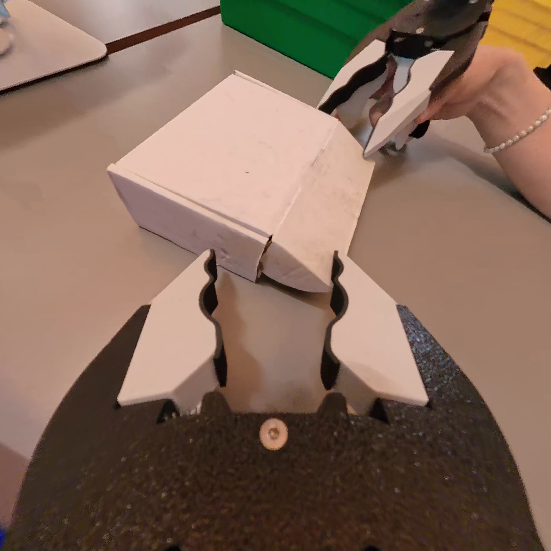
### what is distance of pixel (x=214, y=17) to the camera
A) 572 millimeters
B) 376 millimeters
B

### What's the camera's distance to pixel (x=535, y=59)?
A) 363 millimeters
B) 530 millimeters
B

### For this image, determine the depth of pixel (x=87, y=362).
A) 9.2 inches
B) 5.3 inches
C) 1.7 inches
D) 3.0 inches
B

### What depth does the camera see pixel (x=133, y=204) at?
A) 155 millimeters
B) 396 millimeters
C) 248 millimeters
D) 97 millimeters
A

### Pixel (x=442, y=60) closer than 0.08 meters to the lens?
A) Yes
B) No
B

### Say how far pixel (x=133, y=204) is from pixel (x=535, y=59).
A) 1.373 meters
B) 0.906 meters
B

